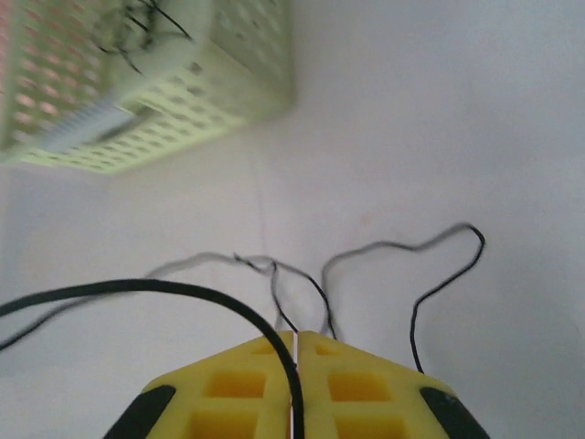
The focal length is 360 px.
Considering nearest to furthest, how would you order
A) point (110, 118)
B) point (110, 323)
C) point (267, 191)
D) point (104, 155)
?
point (110, 118), point (267, 191), point (104, 155), point (110, 323)

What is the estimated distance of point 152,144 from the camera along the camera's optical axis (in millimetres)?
246

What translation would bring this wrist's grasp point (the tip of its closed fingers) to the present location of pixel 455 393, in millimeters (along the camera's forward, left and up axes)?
(58, -69, -41)

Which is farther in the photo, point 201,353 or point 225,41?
point 201,353

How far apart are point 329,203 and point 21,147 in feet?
0.650

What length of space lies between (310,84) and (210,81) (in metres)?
0.067

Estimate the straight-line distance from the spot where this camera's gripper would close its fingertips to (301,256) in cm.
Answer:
10.9

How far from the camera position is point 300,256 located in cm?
20.3

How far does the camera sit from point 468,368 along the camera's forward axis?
151 mm

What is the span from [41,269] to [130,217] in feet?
0.493

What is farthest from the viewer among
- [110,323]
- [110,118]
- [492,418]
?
[110,323]

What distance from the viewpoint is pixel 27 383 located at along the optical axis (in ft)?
1.133

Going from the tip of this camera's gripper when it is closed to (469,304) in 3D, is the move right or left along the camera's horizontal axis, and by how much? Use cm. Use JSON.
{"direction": "right", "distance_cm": 7.6}

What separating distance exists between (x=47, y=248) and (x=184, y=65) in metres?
0.306

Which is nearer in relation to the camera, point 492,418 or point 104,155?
point 492,418

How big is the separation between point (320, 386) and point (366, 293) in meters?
0.119

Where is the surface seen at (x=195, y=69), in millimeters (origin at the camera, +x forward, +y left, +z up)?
(156, 42, 66)

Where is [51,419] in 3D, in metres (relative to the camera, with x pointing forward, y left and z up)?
(0.314, 0.211, -0.176)

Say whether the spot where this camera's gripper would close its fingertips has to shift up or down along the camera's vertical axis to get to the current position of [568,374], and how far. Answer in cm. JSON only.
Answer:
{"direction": "down", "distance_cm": 2.5}

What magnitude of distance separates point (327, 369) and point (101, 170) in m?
0.288

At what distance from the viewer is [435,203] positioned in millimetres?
168

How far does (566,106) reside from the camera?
145mm

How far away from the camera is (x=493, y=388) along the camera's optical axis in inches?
5.73

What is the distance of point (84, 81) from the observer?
1.007 feet

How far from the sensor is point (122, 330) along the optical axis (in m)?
0.278

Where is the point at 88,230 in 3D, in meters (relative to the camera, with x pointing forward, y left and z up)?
(0.324, 0.184, -0.010)

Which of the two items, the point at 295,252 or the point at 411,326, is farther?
the point at 295,252
